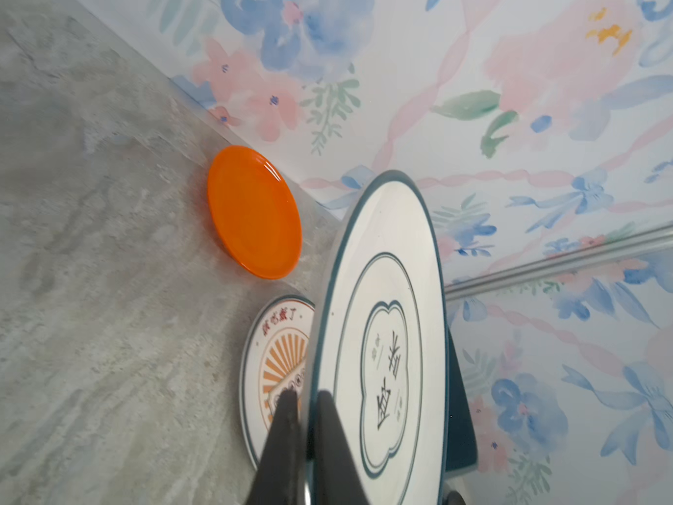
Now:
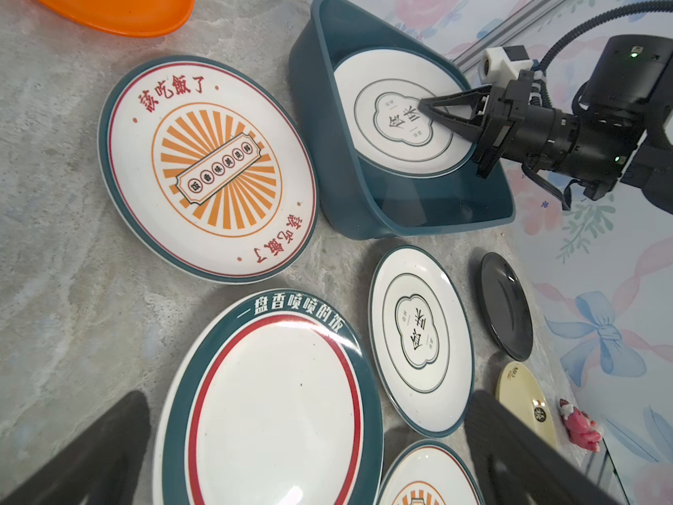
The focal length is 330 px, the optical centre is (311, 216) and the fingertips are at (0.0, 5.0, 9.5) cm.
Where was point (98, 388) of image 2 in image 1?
out of view
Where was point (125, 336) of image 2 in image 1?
out of view
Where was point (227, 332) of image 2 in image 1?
out of view
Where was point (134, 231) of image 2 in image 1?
[249, 448]
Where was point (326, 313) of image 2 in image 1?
out of view
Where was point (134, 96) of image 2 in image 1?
[260, 325]
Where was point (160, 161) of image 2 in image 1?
[262, 378]
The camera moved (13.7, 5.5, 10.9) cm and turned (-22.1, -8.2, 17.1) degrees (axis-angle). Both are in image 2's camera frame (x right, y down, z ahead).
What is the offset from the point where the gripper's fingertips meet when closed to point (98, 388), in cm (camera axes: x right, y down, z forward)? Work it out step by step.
Same point in image 1: out of view, so can't triangulate
Depth ≈ 18.3 cm
Right of the camera ≈ -11.8 cm
Down from the camera ≈ 8.9 cm
Offset = (right, down, depth) − fingertips = (-11.8, 8.9, 18.3) − (0.0, 5.0, 9.5) = (-11.8, 3.9, 8.8) cm
Between the fingers? no
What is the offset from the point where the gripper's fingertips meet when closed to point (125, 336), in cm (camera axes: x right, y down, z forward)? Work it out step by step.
Same point in image 1: out of view, so can't triangulate
Depth ≈ 19.9 cm
Right of the camera ≈ -11.3 cm
Down from the camera ≈ 6.8 cm
Offset = (right, down, depth) − fingertips = (-11.3, 6.8, 19.9) − (0.0, 5.0, 9.5) = (-11.3, 1.8, 10.4) cm
Between the fingers? no
